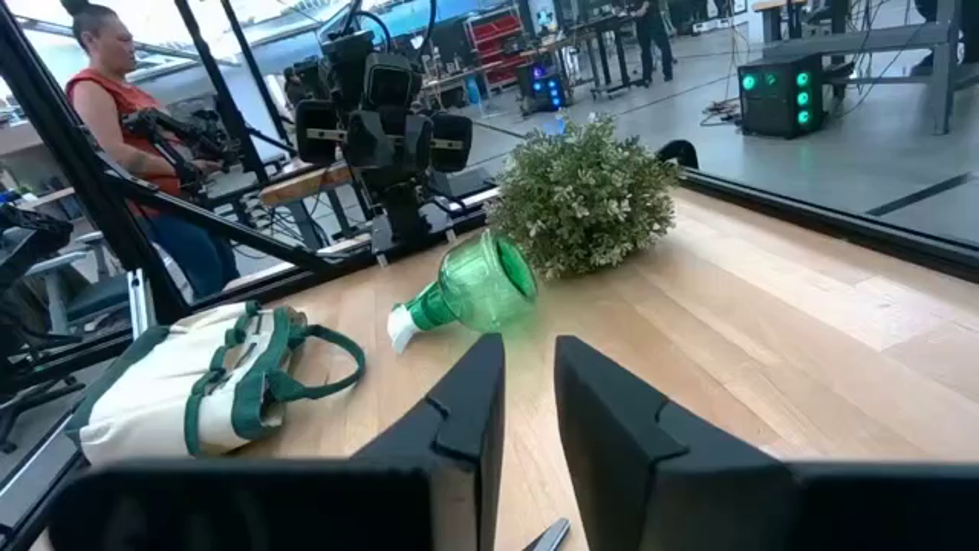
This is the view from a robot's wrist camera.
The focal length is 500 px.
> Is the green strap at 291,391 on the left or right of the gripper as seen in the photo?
left
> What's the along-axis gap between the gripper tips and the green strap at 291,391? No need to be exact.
about 0.26 meters
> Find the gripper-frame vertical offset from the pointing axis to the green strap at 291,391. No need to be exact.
0.18 meters down
